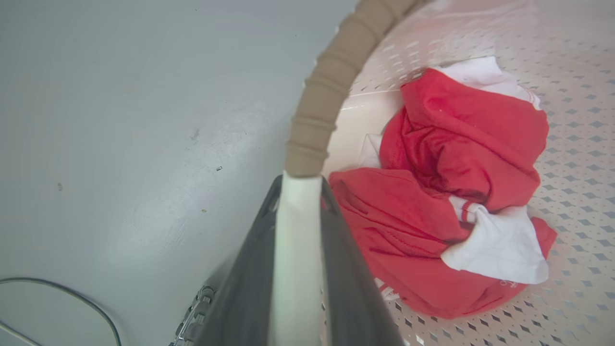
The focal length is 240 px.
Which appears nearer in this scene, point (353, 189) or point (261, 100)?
point (353, 189)

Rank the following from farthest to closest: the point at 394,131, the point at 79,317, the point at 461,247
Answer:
the point at 79,317 → the point at 394,131 → the point at 461,247

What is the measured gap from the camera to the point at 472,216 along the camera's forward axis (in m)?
0.18

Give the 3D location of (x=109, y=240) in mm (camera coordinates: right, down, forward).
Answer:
(-334, 129, 385)

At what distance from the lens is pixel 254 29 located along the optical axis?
15.89 inches

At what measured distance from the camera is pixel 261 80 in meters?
0.41

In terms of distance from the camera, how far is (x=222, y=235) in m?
0.41

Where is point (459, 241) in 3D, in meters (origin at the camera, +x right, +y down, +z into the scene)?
(0.120, 0.061, 0.184)

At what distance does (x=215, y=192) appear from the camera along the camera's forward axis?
1.317ft

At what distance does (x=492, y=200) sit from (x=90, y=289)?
0.59 m

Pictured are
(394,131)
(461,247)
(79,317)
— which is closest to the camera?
(461,247)

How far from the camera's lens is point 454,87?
0.602ft

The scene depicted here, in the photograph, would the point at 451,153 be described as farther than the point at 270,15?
No

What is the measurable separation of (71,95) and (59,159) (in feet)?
0.36

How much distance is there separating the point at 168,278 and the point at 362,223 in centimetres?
38.5

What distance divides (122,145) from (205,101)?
6.15 inches

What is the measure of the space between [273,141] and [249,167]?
2.40 inches

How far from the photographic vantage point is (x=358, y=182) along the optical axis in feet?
0.66

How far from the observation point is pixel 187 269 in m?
0.41

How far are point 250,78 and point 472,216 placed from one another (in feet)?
1.22

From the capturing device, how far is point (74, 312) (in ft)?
1.21

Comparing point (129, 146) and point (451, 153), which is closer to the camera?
point (451, 153)

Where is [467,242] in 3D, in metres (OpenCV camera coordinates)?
(0.122, 0.060, 0.178)
